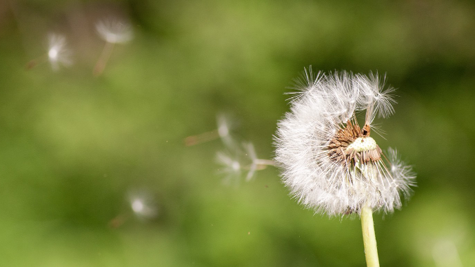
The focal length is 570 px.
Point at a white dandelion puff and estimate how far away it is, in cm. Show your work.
Location: (339, 146)
Edge pixels: (317, 74), (360, 210)
Apparent span = √((360 − 317)² + (210 − 74)²) = 143 px
Real span ≈ 4.1 cm
Depth = focal length × real span / apparent span = 570 × 4.1 / 143 = 16.3 cm
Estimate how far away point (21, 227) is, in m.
0.224
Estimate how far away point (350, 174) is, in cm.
15.7
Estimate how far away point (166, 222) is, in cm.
22.6
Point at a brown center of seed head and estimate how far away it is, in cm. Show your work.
Location: (354, 145)
Edge pixels: (329, 141), (381, 150)
Apparent span = √((381 − 329)² + (150 − 141)²) = 53 px
Real span ≈ 1.4 cm
Depth = focal length × real span / apparent span = 570 × 1.4 / 53 = 15.1 cm
